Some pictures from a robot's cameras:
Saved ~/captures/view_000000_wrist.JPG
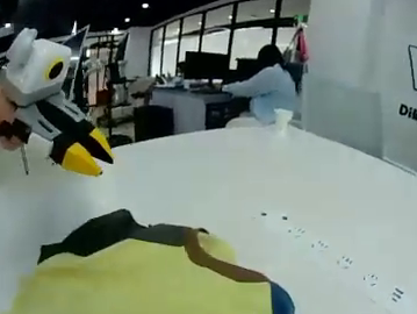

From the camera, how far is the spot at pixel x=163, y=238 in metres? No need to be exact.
about 0.28 m
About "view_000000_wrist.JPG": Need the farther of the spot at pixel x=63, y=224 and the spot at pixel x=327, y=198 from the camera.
the spot at pixel x=327, y=198
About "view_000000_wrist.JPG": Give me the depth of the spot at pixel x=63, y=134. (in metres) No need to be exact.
about 0.25 m
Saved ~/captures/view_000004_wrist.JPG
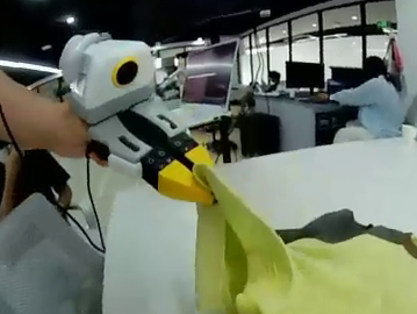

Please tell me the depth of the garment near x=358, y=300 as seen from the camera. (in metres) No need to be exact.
about 0.20 m
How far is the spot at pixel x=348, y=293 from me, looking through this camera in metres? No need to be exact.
about 0.21 m
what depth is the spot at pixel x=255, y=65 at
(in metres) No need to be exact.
about 6.12 m
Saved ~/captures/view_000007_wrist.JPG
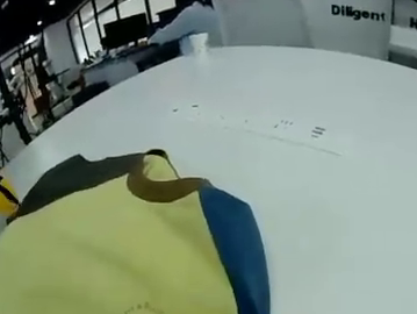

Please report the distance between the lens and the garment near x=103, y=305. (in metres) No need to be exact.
about 0.13 m
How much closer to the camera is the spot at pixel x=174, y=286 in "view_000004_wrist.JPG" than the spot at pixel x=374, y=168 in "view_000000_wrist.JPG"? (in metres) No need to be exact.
0.31 m
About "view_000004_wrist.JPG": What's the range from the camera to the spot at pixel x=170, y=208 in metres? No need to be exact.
about 0.50 m
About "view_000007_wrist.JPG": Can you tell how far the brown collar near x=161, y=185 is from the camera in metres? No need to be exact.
about 0.21 m
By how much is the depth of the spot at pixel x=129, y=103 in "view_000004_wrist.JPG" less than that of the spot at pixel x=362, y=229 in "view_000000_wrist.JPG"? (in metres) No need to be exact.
0.10 m
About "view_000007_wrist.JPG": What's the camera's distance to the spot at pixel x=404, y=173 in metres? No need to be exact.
about 0.19 m
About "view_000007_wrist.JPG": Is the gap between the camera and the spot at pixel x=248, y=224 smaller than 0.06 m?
nope
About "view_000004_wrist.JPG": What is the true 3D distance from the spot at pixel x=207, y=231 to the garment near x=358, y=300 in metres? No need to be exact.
about 0.19 m
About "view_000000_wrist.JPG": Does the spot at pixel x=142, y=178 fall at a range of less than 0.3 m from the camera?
nope
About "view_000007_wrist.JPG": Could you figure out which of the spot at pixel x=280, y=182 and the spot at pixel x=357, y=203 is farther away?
the spot at pixel x=280, y=182
